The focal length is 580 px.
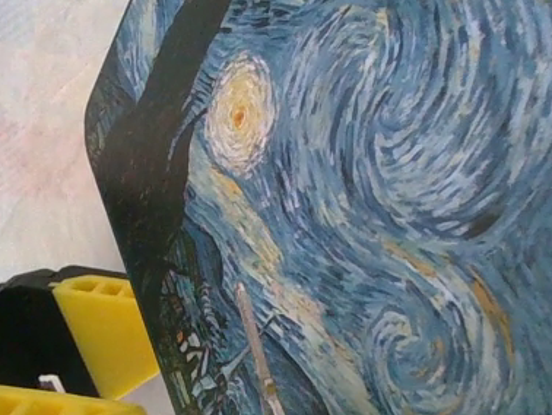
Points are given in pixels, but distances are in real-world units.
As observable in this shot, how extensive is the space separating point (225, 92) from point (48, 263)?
1.106 ft

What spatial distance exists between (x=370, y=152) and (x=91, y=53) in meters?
0.32

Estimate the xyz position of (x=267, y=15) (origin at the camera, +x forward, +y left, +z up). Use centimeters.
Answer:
(11.1, 0.1, 3.6)

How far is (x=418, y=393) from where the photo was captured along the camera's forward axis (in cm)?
8.2

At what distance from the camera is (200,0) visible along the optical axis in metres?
0.13

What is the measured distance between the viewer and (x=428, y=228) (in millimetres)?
81

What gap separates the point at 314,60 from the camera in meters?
0.10

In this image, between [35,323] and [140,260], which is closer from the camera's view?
[140,260]

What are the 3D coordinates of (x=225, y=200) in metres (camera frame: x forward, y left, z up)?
(0.120, 0.010, 0.001)

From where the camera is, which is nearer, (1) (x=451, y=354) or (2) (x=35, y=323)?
(1) (x=451, y=354)

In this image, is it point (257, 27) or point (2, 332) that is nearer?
point (257, 27)

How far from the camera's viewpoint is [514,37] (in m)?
0.07

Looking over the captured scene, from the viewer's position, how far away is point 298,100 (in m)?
0.10

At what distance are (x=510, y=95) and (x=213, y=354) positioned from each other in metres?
0.08

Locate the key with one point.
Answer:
(259, 358)

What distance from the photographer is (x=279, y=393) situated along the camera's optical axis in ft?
0.34

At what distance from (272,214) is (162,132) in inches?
1.85

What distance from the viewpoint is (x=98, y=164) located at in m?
0.17
